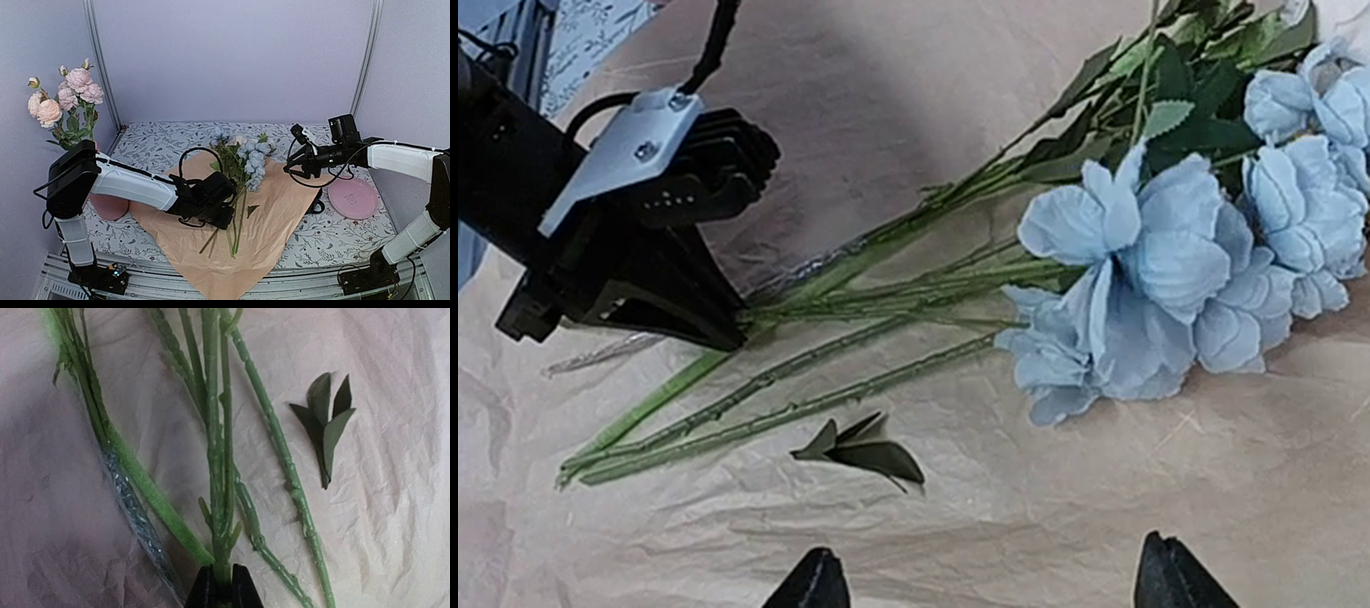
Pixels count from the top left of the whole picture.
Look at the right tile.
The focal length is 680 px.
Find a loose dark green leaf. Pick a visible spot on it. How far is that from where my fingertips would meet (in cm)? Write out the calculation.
Where the fingertips would meet: at (994, 577), depth ≈ 9.3 cm
Loose dark green leaf: at (860, 449), depth ≈ 26.5 cm
Ahead = object depth - fingertip depth = 26.5 - 9.3 = 17.2 cm
Right of the fingertips ≈ -5.2 cm
Down from the fingertips ≈ 3.7 cm
Straight-line distance = √(ahead² + right² + down²) = √(17.2² + (-5.2)² + 3.7²) = 18.3 cm
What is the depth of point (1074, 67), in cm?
37.7
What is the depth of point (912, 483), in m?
0.254
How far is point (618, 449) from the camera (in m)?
0.291
